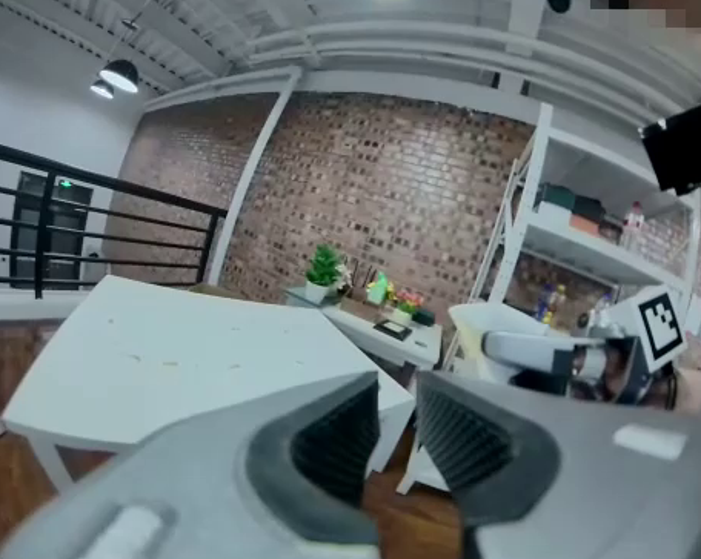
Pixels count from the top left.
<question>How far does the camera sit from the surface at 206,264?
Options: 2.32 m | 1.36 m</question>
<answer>2.32 m</answer>
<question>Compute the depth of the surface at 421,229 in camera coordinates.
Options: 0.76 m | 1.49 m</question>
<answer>1.49 m</answer>
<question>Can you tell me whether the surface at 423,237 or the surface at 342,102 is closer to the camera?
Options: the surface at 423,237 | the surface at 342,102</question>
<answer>the surface at 423,237</answer>
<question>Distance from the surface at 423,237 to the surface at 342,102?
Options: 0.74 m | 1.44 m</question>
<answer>1.44 m</answer>
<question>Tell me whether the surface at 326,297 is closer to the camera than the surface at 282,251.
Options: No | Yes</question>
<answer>Yes</answer>
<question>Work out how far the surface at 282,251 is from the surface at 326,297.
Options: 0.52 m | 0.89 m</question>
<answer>0.89 m</answer>
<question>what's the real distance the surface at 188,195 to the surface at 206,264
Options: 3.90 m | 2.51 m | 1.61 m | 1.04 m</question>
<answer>1.04 m</answer>
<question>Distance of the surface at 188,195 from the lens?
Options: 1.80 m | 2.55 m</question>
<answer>2.55 m</answer>
